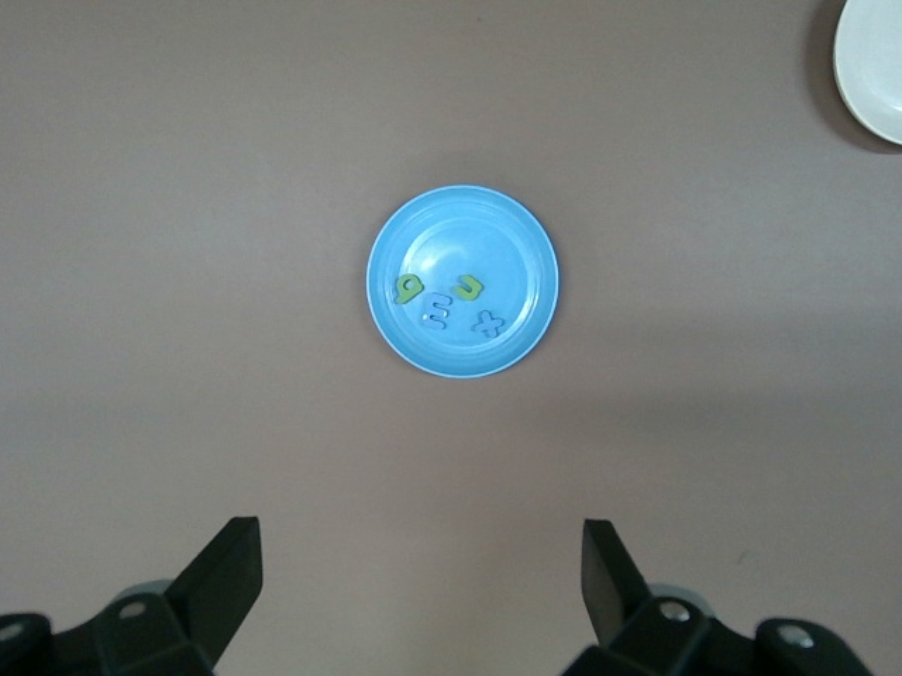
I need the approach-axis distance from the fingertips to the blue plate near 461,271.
Still 43.0 centimeters.
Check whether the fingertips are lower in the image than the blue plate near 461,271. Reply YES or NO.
YES.
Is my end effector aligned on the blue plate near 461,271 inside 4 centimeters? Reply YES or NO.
NO
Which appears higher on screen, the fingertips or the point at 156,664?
In the frame, the fingertips appear higher than the point at 156,664.
